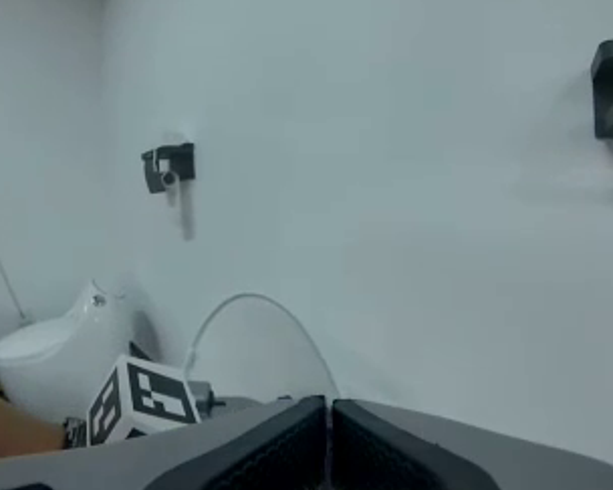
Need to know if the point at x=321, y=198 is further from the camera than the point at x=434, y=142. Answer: yes
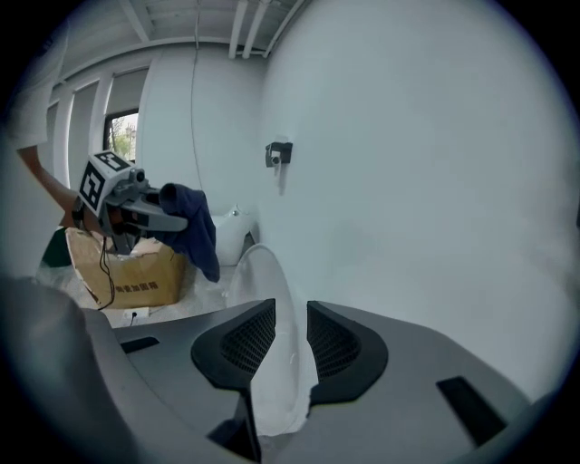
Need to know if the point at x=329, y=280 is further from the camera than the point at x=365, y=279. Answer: yes
